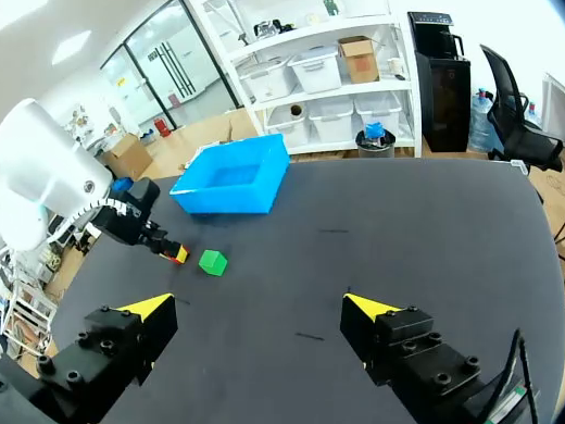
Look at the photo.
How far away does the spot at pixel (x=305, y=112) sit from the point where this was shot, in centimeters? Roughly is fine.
Estimated at 148 cm.
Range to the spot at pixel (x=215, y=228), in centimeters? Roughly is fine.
Around 44 cm.
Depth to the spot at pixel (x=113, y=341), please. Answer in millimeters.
The camera is 52 mm from the spot at pixel (x=113, y=341).
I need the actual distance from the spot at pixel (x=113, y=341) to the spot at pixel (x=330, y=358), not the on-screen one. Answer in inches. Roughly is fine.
It's about 9 in.
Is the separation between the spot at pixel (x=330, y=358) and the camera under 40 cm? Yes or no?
yes
